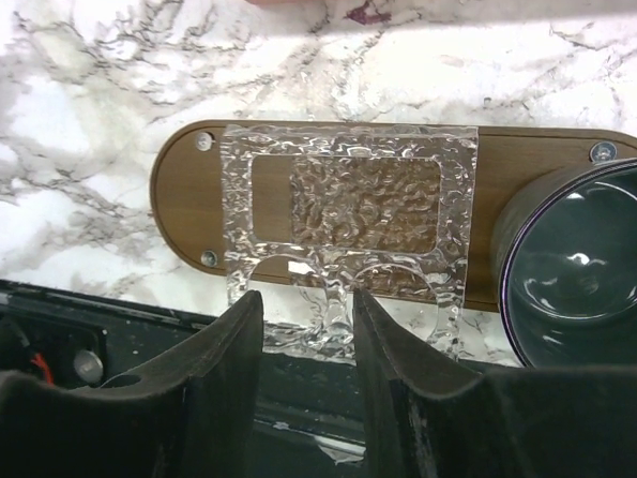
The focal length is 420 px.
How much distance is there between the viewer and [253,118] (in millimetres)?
283

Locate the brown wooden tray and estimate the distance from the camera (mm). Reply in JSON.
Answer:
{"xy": [182, 190], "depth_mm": 278}

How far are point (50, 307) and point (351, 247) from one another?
0.329 metres

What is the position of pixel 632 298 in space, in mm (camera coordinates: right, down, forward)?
(154, 29, 201)

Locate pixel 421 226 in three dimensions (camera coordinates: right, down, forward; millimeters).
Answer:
(38, -5, 157)

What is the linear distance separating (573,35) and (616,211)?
0.322 ft

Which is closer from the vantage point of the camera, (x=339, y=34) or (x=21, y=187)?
(x=339, y=34)

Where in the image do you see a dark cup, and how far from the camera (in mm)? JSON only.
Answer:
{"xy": [584, 265], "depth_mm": 208}

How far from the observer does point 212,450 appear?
0.263 ft

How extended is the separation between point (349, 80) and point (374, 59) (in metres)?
0.019

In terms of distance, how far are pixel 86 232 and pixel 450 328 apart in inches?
12.06

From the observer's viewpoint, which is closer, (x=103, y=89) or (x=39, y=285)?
(x=103, y=89)

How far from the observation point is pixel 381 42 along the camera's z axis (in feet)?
0.822

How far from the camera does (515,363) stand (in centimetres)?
26.1

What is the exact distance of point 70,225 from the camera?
34.9 cm

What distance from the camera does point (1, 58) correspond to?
337mm

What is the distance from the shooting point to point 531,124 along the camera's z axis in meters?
0.235

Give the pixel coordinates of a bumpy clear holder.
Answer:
(348, 222)

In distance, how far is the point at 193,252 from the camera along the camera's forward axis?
0.934 ft

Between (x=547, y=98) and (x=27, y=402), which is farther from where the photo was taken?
(x=547, y=98)
